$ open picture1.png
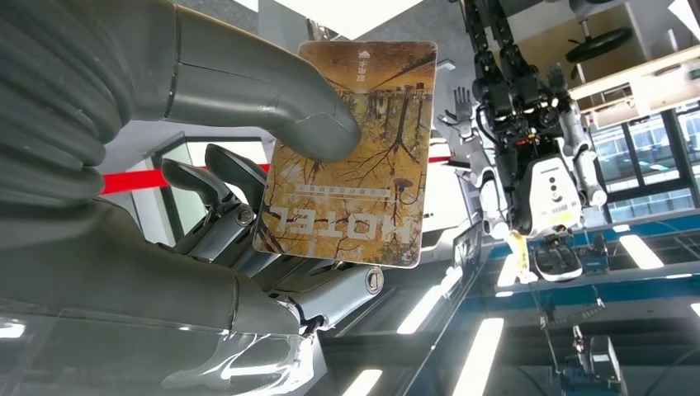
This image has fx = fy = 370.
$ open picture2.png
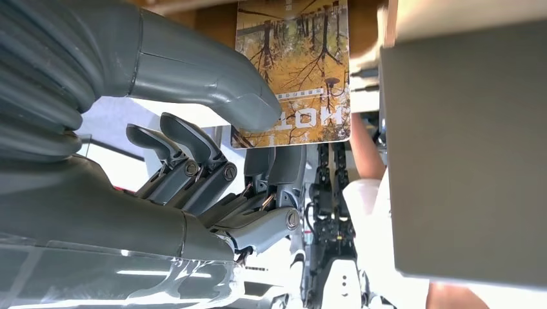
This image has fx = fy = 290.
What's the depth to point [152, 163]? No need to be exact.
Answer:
That's 1.4 meters.
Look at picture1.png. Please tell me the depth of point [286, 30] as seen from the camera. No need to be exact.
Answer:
Maybe 1.5 meters.
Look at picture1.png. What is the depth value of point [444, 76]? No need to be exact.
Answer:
I'd say 3.8 meters.
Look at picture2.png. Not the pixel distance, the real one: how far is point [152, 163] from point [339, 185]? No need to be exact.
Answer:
They're about 1.4 meters apart.
